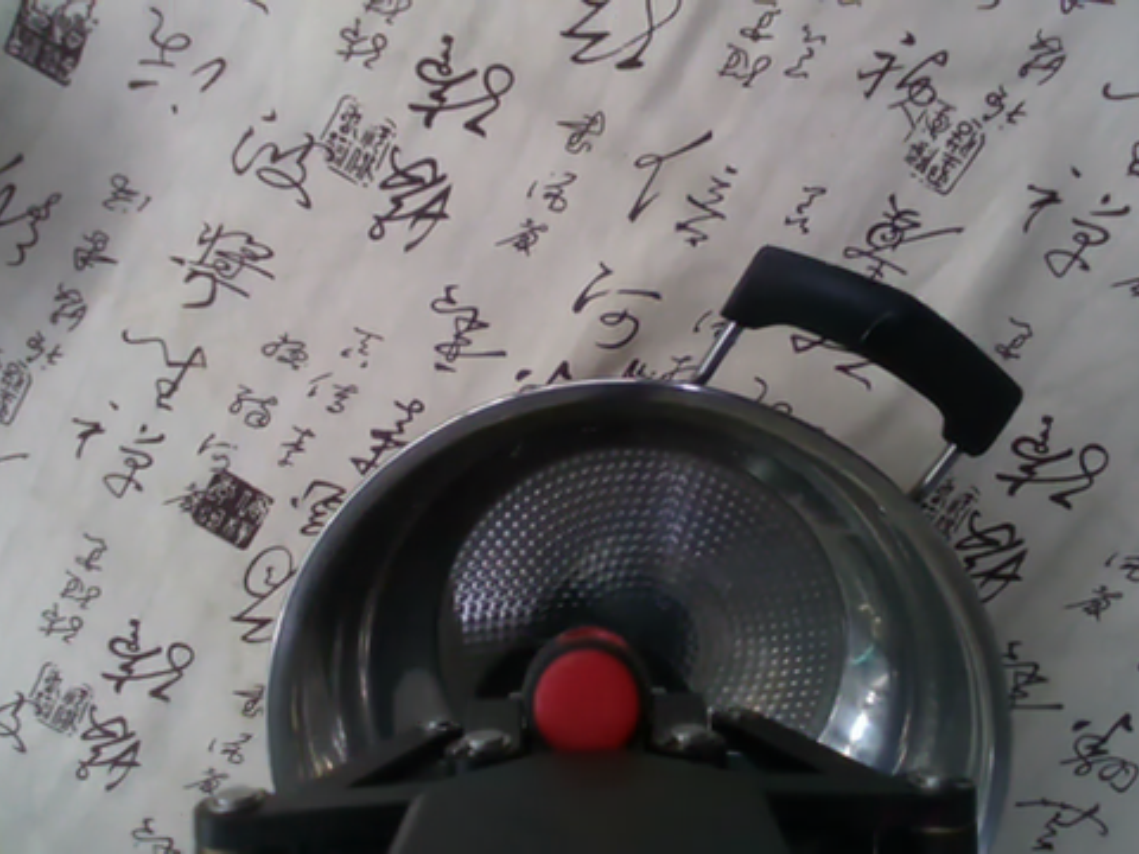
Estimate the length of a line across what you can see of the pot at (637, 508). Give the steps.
Real size ≈ 22.5 cm
Edges: (342, 506), (950, 549)
Size in the image = √((950 - 342)² + (549 - 506)²) = 610 px
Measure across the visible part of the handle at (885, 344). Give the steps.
Real size ≈ 10.2 cm
Edges: (748, 267), (1011, 416)
Size in the image = √((1011 - 748)² + (416 - 267)²) = 302 px
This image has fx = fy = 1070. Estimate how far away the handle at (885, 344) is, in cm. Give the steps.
Distance from the camera = focal length · real size / size in the image = 1070 · 10.2 / 302 = 36.1 cm
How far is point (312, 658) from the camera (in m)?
0.437
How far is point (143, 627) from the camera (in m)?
0.521
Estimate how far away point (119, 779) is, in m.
0.536
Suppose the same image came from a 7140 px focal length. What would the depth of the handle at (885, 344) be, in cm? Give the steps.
Distance from the camera = focal length · real size / size in the image = 7140 · 10.2 / 302 = 241.2 cm
